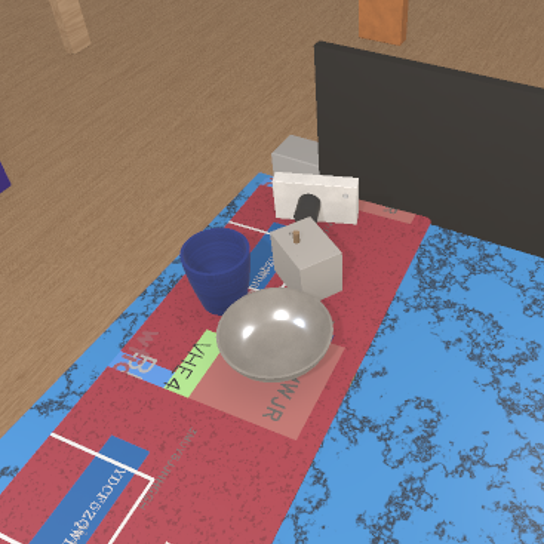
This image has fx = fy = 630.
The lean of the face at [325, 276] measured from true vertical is 0°.
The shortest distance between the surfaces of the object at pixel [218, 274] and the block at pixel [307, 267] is 4cm.
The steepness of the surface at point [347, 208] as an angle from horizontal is 90°.
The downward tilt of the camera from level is 45°.
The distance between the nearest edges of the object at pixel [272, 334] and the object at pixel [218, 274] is 1cm.
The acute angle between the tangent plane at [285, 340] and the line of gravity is 90°.
